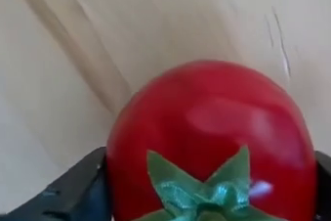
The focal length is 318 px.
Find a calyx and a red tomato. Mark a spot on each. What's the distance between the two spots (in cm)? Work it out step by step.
Calyx: pixel (208, 214), depth ≈ 7.9 cm
Red tomato: pixel (211, 165), depth ≈ 8.1 cm
Offset in the image plane ≈ 1.2 cm
Depth offset = 8.1 − 7.9 = 0.2 cm
Distance = √(offset in the image plane² + depth offset²) = √(1.2² + 0.2²) = 1.2 cm
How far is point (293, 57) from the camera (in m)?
0.129
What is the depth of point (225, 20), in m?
0.127
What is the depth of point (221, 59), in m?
0.131
